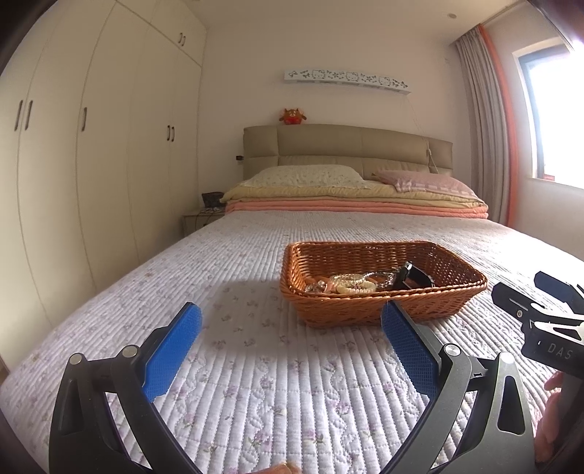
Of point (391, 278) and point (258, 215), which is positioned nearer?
point (391, 278)

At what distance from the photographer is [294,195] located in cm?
120.7

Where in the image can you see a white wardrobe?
[91,146]

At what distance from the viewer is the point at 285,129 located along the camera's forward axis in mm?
1668

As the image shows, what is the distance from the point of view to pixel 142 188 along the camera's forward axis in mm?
1193

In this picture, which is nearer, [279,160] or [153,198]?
[153,198]

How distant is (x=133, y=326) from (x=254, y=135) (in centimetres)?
174.3

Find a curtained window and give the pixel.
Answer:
(547, 120)

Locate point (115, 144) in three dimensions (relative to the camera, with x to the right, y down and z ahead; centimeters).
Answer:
(-98.4, -54.0, 87.5)

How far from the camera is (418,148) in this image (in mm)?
1604

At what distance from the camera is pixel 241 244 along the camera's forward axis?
59.5 cm

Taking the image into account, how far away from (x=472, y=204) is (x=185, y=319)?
167.3cm

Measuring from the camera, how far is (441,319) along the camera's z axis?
25.1 centimetres

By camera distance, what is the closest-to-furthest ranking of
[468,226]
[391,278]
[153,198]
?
[391,278], [468,226], [153,198]

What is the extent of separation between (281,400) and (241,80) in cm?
227.3

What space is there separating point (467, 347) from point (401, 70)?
238.7 centimetres

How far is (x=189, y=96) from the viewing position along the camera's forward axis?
1.567 metres

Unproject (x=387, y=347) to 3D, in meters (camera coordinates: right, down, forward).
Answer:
(0.107, 0.120, 0.217)

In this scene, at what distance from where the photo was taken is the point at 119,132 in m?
0.884
